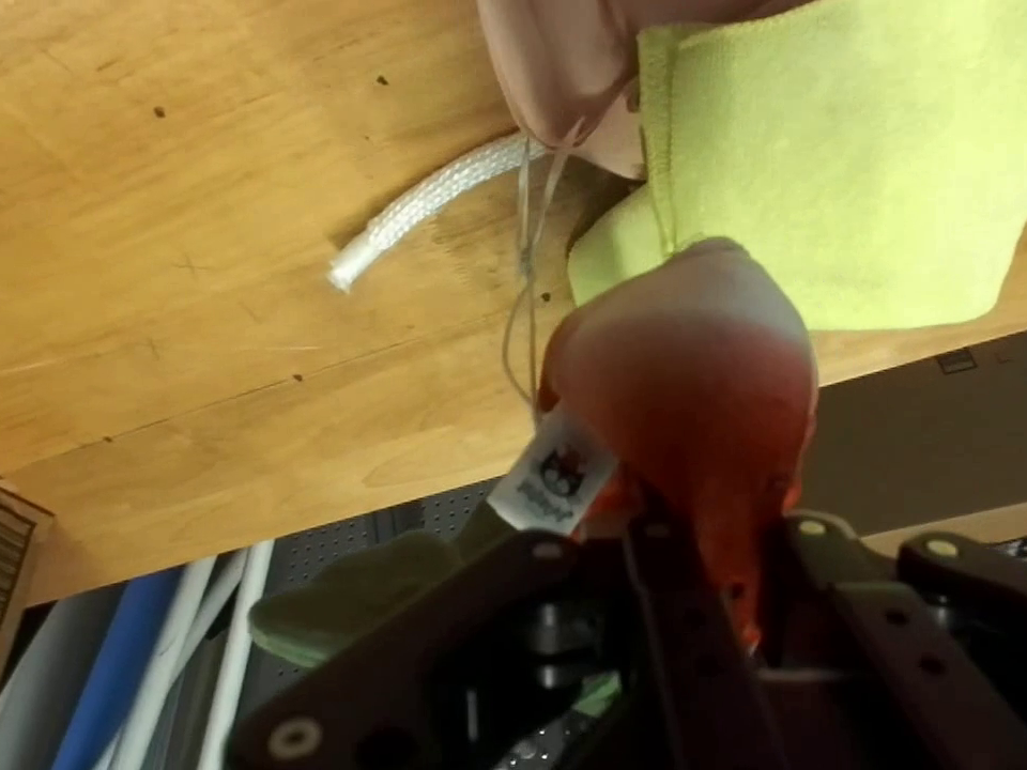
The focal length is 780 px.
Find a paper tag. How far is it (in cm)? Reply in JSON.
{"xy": [547, 490], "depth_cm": 15.2}
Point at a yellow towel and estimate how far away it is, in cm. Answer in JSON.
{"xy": [851, 119], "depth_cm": 27.4}
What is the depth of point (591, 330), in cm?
16.1
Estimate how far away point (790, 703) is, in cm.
9.1
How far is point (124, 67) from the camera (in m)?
0.31
